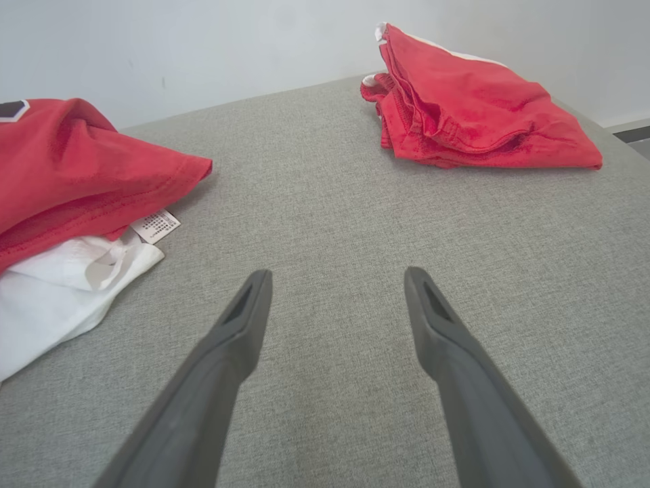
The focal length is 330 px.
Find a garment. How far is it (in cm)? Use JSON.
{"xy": [447, 123], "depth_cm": 21.7}
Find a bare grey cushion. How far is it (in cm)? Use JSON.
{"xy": [612, 292], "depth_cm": 18.3}
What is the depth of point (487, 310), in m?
0.183
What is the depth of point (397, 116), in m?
0.253
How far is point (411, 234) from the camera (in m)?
0.219
